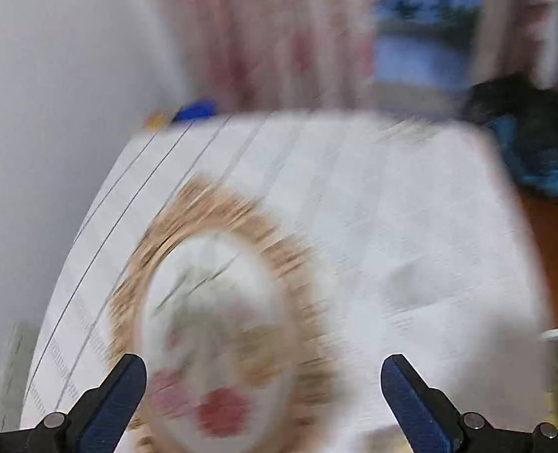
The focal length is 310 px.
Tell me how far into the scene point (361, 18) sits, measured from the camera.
Roughly 28.6 inches
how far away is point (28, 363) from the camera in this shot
Roughly 17.4 inches
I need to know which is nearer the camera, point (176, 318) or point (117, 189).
Point (176, 318)
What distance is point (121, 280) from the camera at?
Roughly 11.9 inches
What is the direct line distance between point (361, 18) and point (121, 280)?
Roughly 35.8 inches
